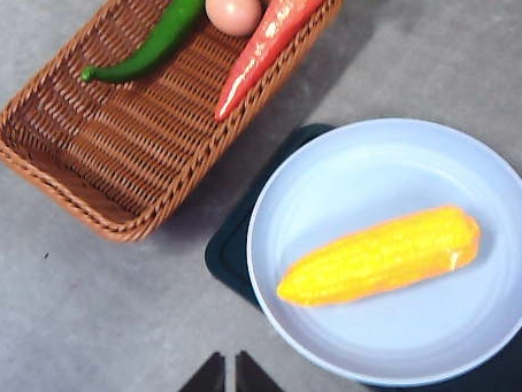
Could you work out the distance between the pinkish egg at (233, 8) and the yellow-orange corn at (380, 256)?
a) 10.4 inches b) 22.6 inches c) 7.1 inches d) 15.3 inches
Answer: a) 10.4 inches
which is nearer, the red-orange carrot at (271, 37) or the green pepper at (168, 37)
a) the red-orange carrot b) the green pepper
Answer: a) the red-orange carrot
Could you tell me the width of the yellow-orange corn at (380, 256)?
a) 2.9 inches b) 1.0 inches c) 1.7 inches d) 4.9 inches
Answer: c) 1.7 inches
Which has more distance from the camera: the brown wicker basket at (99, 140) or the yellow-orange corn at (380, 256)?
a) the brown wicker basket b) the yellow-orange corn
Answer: a) the brown wicker basket
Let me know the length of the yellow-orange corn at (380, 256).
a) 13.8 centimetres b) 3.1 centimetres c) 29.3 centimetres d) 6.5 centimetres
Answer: a) 13.8 centimetres
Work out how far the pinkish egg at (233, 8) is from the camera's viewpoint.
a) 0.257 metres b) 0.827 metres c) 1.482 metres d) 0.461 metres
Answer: d) 0.461 metres
